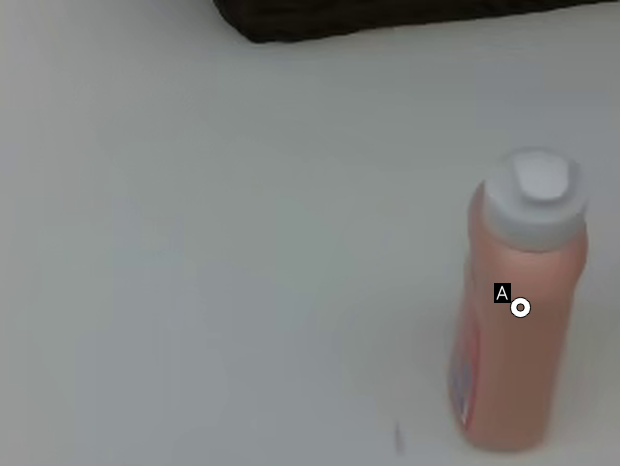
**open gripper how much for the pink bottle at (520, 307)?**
3.2 centimeters

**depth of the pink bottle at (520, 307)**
35.8 centimeters

